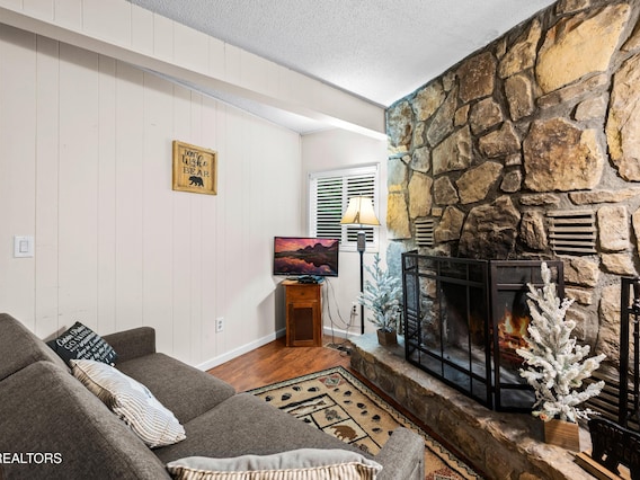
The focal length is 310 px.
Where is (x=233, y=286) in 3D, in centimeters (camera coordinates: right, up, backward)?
(-89, -48, -320)

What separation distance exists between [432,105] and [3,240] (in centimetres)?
317

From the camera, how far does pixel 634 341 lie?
138cm

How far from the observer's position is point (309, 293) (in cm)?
350

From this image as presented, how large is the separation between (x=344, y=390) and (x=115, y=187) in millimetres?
2351

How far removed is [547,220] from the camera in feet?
6.02

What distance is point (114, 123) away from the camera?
7.43ft

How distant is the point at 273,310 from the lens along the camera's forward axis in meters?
3.70

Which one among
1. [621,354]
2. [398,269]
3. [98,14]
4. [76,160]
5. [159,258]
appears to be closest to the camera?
[621,354]

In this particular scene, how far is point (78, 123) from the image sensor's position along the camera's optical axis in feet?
6.83

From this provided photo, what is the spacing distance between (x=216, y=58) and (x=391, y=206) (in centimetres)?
205

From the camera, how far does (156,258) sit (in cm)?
256

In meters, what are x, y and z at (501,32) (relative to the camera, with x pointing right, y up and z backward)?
(1.21, 1.39, -2.05)

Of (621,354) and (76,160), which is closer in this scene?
(621,354)

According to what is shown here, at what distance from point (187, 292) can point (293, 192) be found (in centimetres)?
181

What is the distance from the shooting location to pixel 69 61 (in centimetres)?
203

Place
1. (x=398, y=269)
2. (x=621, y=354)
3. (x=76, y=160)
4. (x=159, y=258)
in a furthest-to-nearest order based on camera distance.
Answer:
(x=398, y=269), (x=159, y=258), (x=76, y=160), (x=621, y=354)

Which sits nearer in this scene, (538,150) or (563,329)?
(563,329)

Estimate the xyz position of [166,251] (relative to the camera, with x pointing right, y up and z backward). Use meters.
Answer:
(-1.30, -0.10, -2.62)

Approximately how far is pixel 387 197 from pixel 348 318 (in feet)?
4.92

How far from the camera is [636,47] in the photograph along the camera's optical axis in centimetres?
148

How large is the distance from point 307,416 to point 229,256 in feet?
5.52

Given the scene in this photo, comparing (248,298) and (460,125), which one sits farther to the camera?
(248,298)
